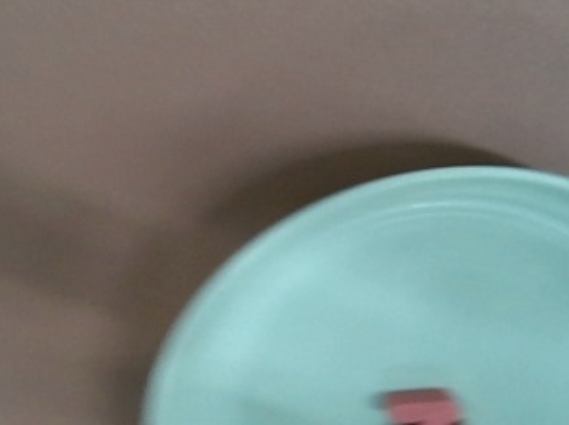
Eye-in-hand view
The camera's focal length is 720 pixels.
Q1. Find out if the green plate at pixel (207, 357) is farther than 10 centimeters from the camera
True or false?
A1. True.

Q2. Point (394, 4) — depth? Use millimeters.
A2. Roughly 216 millimeters.

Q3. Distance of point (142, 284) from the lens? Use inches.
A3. Roughly 9.5 inches.

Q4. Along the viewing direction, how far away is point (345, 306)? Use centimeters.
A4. Roughly 24.1 centimeters.

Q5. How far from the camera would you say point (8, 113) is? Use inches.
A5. Roughly 8.7 inches.

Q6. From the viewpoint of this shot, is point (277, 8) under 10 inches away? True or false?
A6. True.

